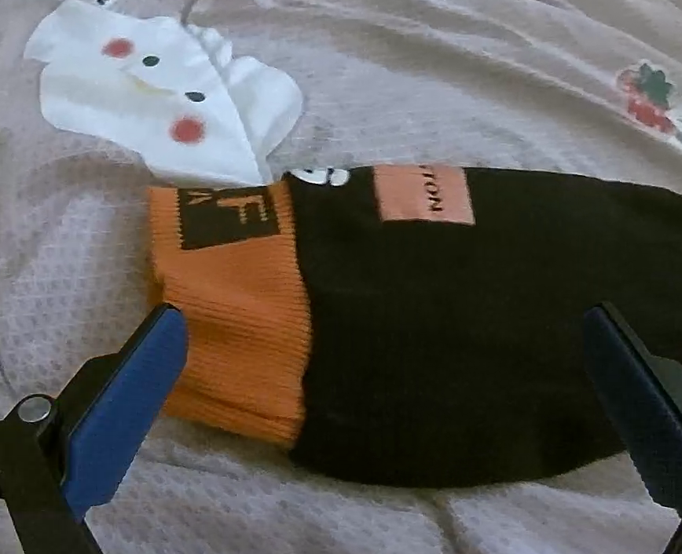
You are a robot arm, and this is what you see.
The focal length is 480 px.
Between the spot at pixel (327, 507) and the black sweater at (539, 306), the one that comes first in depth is the spot at pixel (327, 507).
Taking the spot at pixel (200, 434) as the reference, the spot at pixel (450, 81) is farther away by 87 millimetres.
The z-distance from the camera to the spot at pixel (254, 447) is 135 millimetres.
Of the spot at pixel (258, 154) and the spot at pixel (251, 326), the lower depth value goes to the spot at pixel (251, 326).
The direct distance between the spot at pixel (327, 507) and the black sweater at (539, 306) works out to 104 millimetres.
